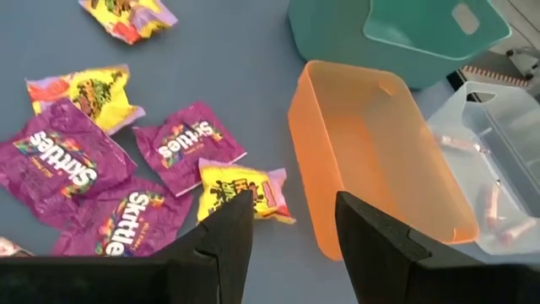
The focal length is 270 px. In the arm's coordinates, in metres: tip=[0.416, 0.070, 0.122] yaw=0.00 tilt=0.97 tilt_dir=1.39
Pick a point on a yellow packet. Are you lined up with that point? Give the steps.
Yellow packet: pixel (93, 87)
Where the gripper would land if lowered vertically: (242, 265)
Offset right in the picture ≈ -0.140 m
Offset up in the picture ≈ 0.125 m
Picture right, in the arm's axes = (cos(yaw), sin(yaw)) = (cos(0.00), sin(0.00)) = (1.000, 0.000)
Picture up, in the arm's axes = (-sin(yaw), cos(yaw)) = (0.000, 1.000)
Move = offset right × picture right + offset up × picture up = -0.140 × (1.000, 0.000) + 0.125 × (0.000, 1.000) = (-0.140, 0.125) m
New position = tip + move = (0.416, 0.070) + (-0.140, 0.125) = (0.276, 0.195) m
Length of the move = √((-0.140)² + 0.125²) = 0.188 m
Lined up (within 0.02 m)? 0.188 ≥ 0.02, so no
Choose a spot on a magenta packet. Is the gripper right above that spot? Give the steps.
Magenta packet: pixel (191, 138)
Where the gripper would land if lowered vertically: (242, 265)
Offset right in the picture ≈ -0.055 m
Offset up in the picture ≈ 0.102 m
Picture right, in the arm's axes = (cos(yaw), sin(yaw)) = (cos(0.00), sin(0.00)) = (1.000, 0.000)
Picture up, in the arm's axes = (-sin(yaw), cos(yaw)) = (0.000, 1.000)
Move = offset right × picture right + offset up × picture up = -0.055 × (1.000, 0.000) + 0.102 × (0.000, 1.000) = (-0.055, 0.102) m
New position = tip + move = (0.416, 0.070) + (-0.055, 0.102) = (0.361, 0.172) m
Length of the move = √((-0.055)² + 0.102²) = 0.116 m
Lined up (within 0.02 m)? 0.116 ≥ 0.02, so no
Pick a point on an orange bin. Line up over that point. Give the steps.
Orange bin: pixel (369, 155)
Where the gripper would land if lowered vertically: (242, 265)
Offset right in the picture ≈ 0.144 m
Offset up in the picture ≈ 0.132 m
Picture right, in the arm's axes = (cos(yaw), sin(yaw)) = (cos(0.00), sin(0.00)) = (1.000, 0.000)
Picture up, in the arm's axes = (-sin(yaw), cos(yaw)) = (0.000, 1.000)
Move = offset right × picture right + offset up × picture up = 0.144 × (1.000, 0.000) + 0.132 × (0.000, 1.000) = (0.144, 0.132) m
New position = tip + move = (0.416, 0.070) + (0.144, 0.132) = (0.560, 0.202) m
Length of the move = √(0.144² + 0.132²) = 0.195 m
Lined up to begin with (within 0.02 m)? 0.195 ≥ 0.02, so no
